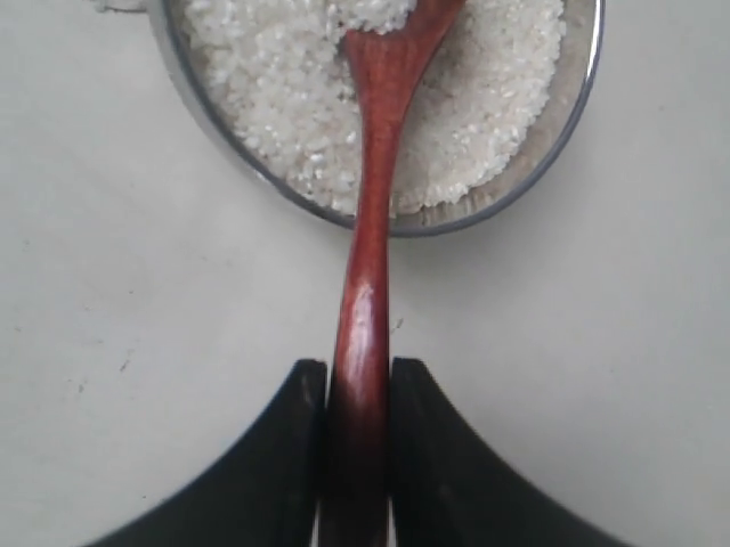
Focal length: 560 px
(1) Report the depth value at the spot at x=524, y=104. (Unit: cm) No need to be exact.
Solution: 18 centimetres
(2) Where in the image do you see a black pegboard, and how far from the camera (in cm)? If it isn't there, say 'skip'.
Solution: skip
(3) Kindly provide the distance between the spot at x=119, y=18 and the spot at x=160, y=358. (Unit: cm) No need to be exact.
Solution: 11 centimetres
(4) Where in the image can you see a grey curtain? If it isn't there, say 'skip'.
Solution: skip
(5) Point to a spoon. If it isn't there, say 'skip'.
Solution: x=365, y=228
